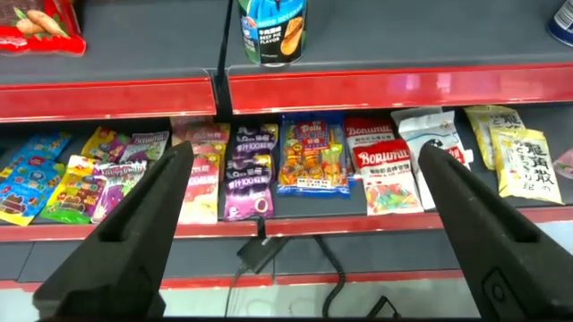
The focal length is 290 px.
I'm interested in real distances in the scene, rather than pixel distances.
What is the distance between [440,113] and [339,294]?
27.10 inches

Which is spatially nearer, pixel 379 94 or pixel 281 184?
pixel 379 94

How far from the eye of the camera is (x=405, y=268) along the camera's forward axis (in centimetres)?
97.1

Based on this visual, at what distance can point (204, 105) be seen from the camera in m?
0.318

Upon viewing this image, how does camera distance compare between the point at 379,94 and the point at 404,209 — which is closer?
the point at 379,94

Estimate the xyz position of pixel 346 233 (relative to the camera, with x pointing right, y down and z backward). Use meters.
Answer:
(0.217, 0.234, -1.027)

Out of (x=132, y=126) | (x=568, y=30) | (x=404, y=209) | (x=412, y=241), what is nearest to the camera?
(x=568, y=30)

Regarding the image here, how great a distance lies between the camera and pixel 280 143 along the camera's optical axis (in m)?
0.711

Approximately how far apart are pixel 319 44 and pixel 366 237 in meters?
0.846

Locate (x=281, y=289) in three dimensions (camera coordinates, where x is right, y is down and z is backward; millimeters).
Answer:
(-12, 414, -990)

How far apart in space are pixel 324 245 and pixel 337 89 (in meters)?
0.784

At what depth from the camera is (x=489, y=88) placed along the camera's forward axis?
31.2cm

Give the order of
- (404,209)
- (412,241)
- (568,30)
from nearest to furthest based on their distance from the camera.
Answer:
(568,30)
(404,209)
(412,241)

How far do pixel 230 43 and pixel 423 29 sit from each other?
0.695 feet

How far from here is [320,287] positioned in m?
0.986

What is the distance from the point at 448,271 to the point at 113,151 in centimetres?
108.2

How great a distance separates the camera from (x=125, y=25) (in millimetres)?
354

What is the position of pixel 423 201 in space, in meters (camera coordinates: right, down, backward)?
(0.309, 0.076, -0.648)

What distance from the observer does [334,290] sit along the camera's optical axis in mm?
969

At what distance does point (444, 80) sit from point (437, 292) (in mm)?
955

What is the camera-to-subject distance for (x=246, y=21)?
0.273 meters

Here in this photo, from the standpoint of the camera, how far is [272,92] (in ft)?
1.020
